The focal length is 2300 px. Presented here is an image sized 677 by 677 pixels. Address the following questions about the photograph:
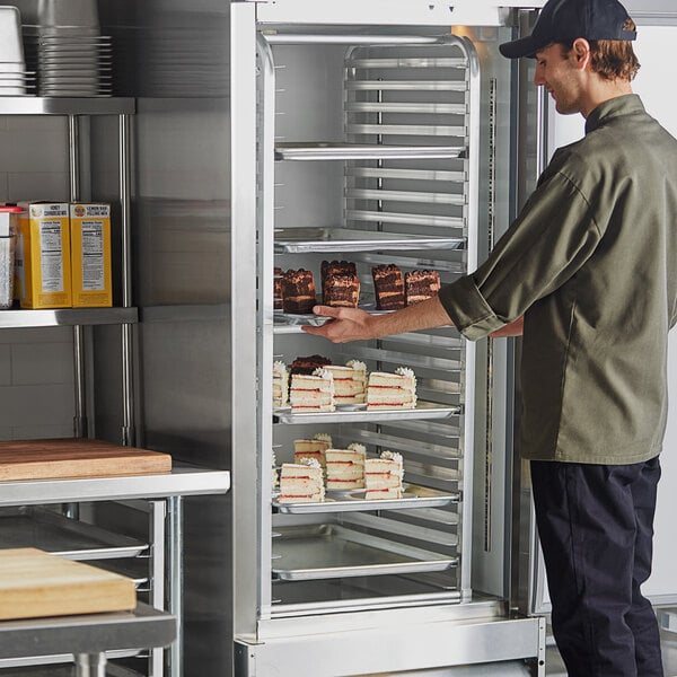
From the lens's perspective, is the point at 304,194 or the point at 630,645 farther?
the point at 304,194

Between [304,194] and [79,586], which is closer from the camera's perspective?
[79,586]

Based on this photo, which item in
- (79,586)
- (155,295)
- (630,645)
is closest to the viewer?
(79,586)

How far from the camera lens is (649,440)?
567 centimetres

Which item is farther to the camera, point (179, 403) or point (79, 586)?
point (179, 403)

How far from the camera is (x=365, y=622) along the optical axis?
6.34m

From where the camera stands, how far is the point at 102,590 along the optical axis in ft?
11.0

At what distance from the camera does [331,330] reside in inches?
239

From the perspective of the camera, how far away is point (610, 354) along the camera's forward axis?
5577mm

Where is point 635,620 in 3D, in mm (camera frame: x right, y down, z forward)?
(762, 721, 5888)

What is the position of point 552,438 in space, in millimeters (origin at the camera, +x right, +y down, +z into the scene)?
(523, 244, 5624)

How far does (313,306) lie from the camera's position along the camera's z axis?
6.41 metres

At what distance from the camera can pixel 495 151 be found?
21.3ft

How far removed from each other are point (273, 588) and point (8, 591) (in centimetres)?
370

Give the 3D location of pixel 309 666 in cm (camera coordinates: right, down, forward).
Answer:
(-8, 88, 615)

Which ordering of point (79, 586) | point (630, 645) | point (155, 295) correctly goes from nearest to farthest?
point (79, 586) < point (630, 645) < point (155, 295)

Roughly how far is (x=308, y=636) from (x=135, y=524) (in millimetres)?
1079

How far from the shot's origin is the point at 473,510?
22.2 ft

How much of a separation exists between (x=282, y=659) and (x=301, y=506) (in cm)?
42

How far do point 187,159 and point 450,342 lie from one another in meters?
0.94

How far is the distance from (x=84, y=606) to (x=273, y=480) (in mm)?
3018

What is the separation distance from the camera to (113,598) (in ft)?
11.1

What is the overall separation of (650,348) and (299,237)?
66.0 inches
